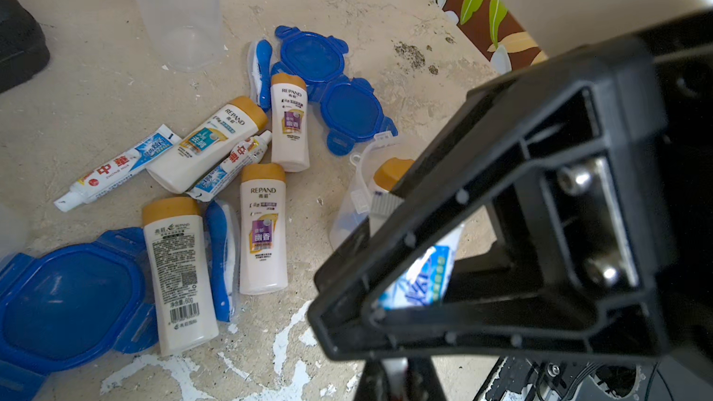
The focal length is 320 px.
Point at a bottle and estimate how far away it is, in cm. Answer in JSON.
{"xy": [172, 222], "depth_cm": 27.0}
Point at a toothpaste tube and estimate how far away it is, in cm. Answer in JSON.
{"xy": [132, 161], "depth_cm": 29.0}
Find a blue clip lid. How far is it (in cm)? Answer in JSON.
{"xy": [72, 309], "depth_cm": 23.4}
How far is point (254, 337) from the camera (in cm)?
27.6
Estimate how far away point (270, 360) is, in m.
0.274
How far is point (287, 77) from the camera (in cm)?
38.3
